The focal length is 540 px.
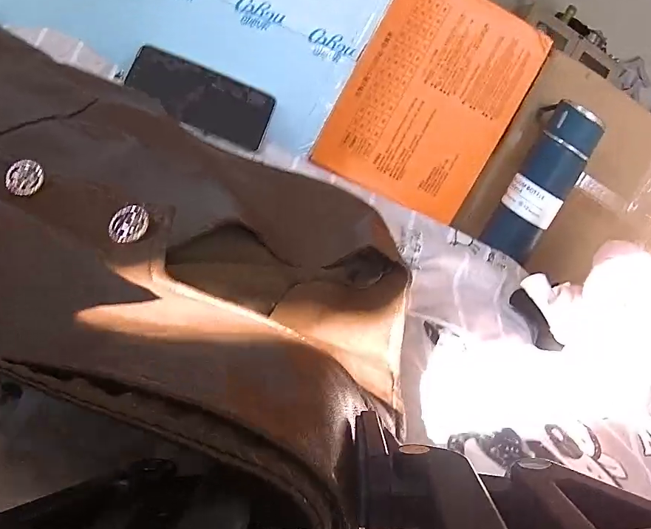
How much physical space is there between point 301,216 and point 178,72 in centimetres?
27.7

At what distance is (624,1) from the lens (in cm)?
346.7

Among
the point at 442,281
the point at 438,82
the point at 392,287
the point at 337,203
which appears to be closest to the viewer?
the point at 392,287

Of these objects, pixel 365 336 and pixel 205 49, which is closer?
pixel 365 336

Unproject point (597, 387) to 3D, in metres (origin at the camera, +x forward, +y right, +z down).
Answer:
(0.405, 0.221, 0.098)

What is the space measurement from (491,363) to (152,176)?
0.823ft

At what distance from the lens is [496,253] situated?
0.584m

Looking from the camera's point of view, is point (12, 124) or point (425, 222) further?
point (425, 222)

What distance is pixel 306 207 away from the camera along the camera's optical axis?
0.369 metres

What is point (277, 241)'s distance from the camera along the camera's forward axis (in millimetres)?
336

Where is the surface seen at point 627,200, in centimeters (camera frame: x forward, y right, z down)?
(62.0, 37.8, -8.4)

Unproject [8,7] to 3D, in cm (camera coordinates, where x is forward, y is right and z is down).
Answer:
(47.5, -33.8, -27.9)

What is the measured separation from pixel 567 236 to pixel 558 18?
3522mm

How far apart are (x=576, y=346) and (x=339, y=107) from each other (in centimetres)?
39.2

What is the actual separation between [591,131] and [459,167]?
0.168 m

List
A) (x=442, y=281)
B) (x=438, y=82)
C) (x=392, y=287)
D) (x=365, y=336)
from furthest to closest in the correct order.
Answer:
(x=438, y=82) → (x=442, y=281) → (x=392, y=287) → (x=365, y=336)

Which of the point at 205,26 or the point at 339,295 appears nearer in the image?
the point at 339,295

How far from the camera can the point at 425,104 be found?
631 mm

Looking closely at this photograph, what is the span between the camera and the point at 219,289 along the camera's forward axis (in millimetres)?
274

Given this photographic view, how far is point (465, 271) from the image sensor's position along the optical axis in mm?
475

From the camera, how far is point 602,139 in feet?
1.991

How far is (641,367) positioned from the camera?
0.378 metres

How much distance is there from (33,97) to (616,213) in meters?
0.642
